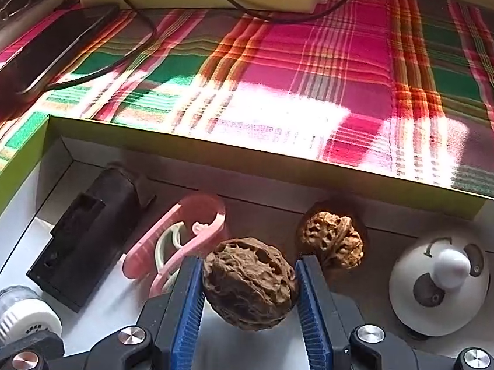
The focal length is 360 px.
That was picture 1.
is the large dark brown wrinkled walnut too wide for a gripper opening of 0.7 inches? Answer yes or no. Yes
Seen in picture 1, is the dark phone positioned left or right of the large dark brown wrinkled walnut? Left
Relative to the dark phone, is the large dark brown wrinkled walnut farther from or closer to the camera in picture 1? Closer
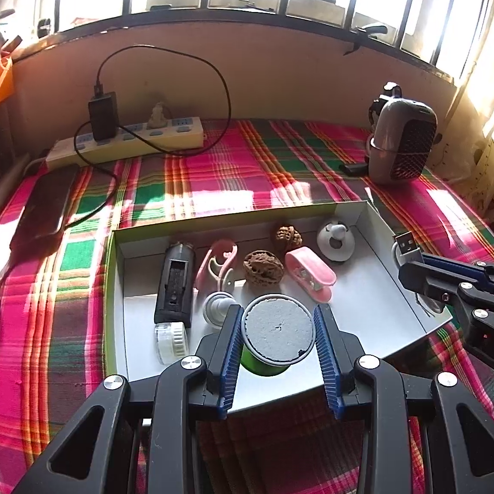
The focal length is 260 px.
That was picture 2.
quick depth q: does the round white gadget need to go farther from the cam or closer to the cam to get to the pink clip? Farther
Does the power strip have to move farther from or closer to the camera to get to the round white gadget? Closer
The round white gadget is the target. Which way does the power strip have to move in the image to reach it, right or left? Right
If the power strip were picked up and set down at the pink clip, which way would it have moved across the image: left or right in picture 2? Right
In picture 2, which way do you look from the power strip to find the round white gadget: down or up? Down
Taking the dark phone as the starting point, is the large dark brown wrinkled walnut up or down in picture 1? Down
